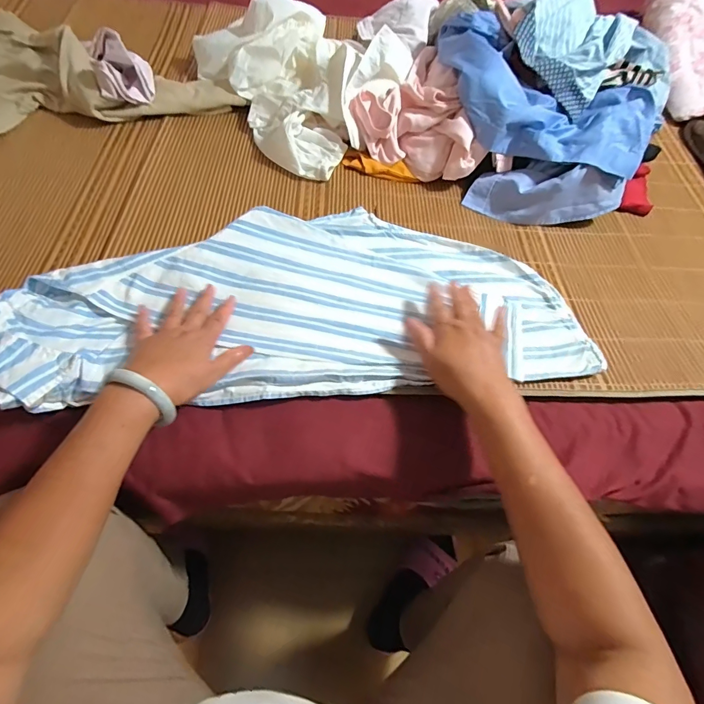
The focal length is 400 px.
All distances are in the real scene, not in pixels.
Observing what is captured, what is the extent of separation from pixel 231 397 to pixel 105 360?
14.6cm

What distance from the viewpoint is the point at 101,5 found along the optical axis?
77.3cm

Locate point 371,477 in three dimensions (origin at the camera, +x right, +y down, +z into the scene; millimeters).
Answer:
(21, 138, 451)

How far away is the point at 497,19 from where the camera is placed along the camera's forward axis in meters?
0.680

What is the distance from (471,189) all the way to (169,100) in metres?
0.546

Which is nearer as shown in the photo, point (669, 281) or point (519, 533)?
point (519, 533)

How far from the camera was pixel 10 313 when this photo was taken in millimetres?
430

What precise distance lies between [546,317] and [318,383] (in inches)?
12.81

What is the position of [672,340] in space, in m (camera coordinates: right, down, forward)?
(0.426, -0.017, 0.552)

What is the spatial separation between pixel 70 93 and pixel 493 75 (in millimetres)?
678

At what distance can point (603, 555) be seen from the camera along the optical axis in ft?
1.085

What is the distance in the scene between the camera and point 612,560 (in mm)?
331

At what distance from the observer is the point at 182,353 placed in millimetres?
405

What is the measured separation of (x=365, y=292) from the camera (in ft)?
1.781

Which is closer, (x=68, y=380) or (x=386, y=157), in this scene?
(x=68, y=380)

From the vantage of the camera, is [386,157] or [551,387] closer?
[551,387]

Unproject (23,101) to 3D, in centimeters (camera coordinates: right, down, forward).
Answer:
(-55.1, -41.9, 63.2)

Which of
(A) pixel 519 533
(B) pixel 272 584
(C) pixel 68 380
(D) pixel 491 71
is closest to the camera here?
(A) pixel 519 533

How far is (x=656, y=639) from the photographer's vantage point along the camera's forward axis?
30.7cm

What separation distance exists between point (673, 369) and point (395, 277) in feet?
1.197

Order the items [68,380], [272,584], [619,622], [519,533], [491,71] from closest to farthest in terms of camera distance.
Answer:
[619,622]
[519,533]
[68,380]
[491,71]
[272,584]

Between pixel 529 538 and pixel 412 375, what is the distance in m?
0.196

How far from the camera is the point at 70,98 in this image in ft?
2.066
